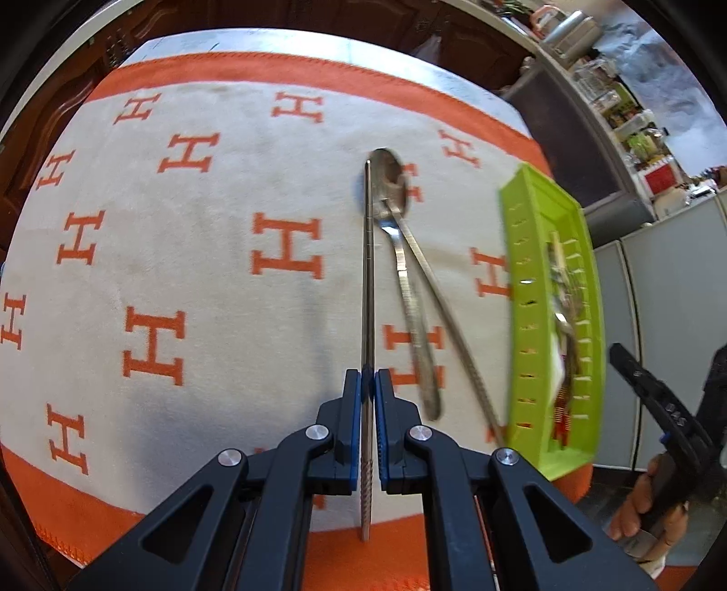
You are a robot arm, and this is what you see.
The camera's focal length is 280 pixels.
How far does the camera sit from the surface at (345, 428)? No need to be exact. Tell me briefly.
In this image, the depth of the surface at (345, 428) is roughly 3 in.

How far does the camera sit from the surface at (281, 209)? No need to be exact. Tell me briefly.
In this image, the depth of the surface at (281, 209) is roughly 7 in.

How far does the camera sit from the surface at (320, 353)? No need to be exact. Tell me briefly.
In this image, the depth of the surface at (320, 353) is roughly 7 in.

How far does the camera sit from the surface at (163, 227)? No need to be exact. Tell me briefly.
In this image, the depth of the surface at (163, 227) is roughly 6 in.

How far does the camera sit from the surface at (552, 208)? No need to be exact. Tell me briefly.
In this image, the depth of the surface at (552, 208) is roughly 11 in.

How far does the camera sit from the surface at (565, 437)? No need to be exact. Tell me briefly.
In this image, the depth of the surface at (565, 437) is roughly 9 in.

